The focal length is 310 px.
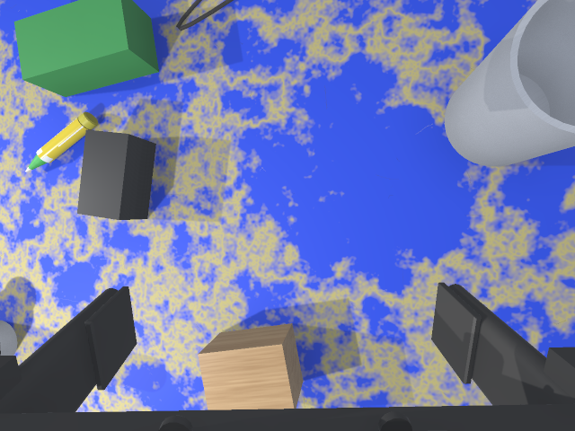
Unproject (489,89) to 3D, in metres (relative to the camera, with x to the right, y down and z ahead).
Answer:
(0.105, -0.066, 0.163)

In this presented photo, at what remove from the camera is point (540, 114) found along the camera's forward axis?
0.459 ft

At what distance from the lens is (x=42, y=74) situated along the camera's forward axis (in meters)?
0.255

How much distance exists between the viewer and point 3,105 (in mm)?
311

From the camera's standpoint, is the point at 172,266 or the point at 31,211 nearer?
the point at 172,266

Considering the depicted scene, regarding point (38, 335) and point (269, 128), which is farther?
point (38, 335)

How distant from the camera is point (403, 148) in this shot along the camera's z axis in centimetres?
24.2

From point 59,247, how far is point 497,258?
0.379m

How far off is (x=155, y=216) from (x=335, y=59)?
8.00 inches

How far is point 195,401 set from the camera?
0.908 feet

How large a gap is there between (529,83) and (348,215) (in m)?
0.157

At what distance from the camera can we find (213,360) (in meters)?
0.228

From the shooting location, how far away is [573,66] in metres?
0.189

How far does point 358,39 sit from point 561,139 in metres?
0.161

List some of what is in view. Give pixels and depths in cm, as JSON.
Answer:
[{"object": "block", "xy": [252, 369], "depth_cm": 22.3}, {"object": "marker", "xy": [63, 140], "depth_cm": 28.3}, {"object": "mug", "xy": [499, 99], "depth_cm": 15.6}]

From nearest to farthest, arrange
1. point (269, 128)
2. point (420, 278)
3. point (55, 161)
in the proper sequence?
point (420, 278)
point (269, 128)
point (55, 161)

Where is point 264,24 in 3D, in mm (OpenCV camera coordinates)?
(-19, -159, 261)

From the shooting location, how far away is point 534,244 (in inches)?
8.92
